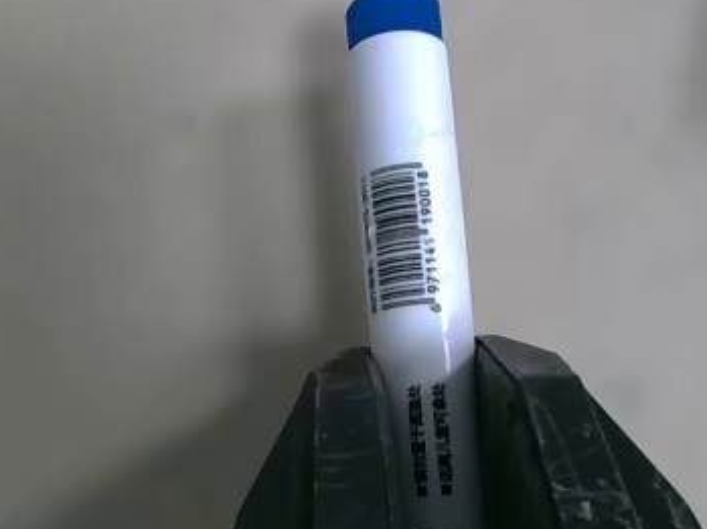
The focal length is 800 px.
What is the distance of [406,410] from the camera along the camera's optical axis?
0.295 ft

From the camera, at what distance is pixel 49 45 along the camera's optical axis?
12.3 centimetres

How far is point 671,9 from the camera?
139 mm

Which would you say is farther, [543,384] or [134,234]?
[134,234]

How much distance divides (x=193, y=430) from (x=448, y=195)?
4.7 centimetres

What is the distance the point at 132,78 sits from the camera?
0.122 meters

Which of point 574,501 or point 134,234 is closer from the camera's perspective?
point 574,501

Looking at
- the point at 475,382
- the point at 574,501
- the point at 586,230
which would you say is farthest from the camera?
the point at 586,230

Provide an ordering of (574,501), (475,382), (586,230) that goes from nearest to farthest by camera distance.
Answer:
(574,501), (475,382), (586,230)

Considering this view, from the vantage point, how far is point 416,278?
0.094m

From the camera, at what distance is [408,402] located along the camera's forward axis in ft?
0.295

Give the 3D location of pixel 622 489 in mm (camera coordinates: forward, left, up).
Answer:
(68, -23, -19)

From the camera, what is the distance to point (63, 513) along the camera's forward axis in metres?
0.101

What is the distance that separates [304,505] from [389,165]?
0.046 metres

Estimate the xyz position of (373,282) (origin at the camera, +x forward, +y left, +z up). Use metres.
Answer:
(0.097, -0.002, -0.002)

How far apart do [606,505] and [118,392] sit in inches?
2.68

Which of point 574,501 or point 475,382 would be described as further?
point 475,382

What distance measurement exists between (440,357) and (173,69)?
0.064 m

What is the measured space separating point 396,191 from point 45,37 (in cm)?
6.4

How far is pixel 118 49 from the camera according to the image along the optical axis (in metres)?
0.123

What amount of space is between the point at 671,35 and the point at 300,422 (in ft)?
0.326

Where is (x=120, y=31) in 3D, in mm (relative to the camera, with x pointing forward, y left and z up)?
(124, 36, 36)

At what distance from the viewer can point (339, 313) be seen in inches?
4.53
